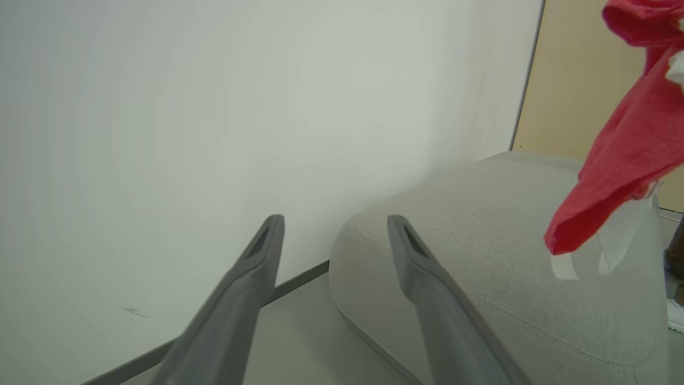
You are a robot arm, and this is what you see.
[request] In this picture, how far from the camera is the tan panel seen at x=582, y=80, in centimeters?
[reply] 112.6 cm
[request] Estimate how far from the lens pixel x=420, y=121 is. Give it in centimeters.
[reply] 109.0 cm
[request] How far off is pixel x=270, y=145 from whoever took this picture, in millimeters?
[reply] 696 mm
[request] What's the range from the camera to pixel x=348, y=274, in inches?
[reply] 23.7 in
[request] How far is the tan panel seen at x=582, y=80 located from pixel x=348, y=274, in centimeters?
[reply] 136.3 cm
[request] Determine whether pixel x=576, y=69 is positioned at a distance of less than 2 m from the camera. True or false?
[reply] true
